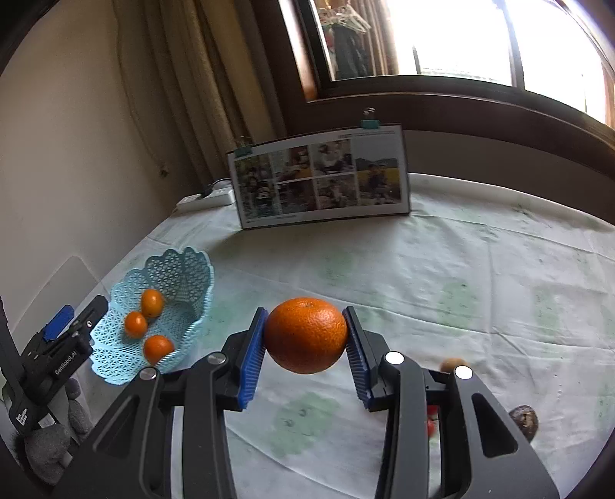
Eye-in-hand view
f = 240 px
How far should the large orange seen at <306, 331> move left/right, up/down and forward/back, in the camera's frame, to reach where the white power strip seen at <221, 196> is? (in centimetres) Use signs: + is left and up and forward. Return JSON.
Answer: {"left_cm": 20.2, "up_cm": 16.7, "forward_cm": 43.6}
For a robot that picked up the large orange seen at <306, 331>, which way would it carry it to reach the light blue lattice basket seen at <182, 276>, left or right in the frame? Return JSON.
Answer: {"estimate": "left"}
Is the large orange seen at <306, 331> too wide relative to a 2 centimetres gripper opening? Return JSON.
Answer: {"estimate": true}
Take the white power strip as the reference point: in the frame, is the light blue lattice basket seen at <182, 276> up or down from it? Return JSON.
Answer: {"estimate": "down"}
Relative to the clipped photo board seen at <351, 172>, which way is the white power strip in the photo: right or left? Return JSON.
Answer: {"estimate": "left"}
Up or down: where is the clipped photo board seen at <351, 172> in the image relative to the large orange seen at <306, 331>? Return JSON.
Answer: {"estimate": "up"}
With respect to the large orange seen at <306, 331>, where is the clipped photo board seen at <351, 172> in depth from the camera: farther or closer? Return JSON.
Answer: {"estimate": "farther"}
